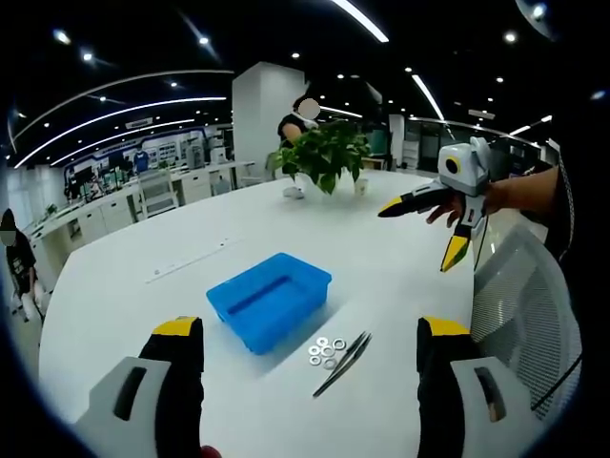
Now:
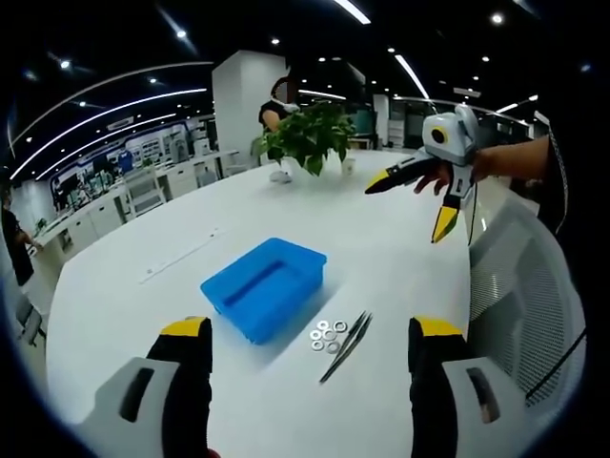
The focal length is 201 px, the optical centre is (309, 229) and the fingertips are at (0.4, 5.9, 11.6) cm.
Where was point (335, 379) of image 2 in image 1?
[329, 393]
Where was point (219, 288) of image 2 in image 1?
[225, 297]
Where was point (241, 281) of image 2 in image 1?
[247, 292]
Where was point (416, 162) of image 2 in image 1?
[431, 191]
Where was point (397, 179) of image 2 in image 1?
[411, 206]
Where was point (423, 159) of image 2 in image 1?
[438, 189]
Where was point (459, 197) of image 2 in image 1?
[470, 227]
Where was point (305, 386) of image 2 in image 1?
[301, 397]
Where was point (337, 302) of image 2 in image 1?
[339, 321]
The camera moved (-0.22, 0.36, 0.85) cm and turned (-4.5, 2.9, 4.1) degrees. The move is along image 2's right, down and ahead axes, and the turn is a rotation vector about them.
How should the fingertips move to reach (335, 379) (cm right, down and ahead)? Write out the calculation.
In image 1: (329, 393)
Lens distortion: too large to triangulate
Depth by eye ≈ 18.3 cm
Right of the camera ≈ 3.0 cm
Down from the camera ≈ 17.2 cm
From the fingertips = (right, down, depth) - fingertips = (3.0, 17.2, 18.3) - (0.4, 5.9, 11.6) = (2.6, 11.3, 6.7) cm
Would closing now pinch that exact spot? no
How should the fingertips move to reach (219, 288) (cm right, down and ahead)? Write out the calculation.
In image 1: (225, 297)
Lens distortion: small
Without the rotation = (225, 297) rotated by (4.5, -2.9, -4.1) degrees = (220, 287)
Parallax in x = 220 - 219 = 1 px, too small to triangulate
Depth by eye ≈ 28.7 cm
Right of the camera ≈ -14.2 cm
Down from the camera ≈ 9.4 cm
From the fingertips = (right, down, depth) - fingertips = (-14.2, 9.4, 28.7) - (0.4, 5.9, 11.6) = (-14.6, 3.5, 17.1) cm
Would closing now pinch that exact spot? no
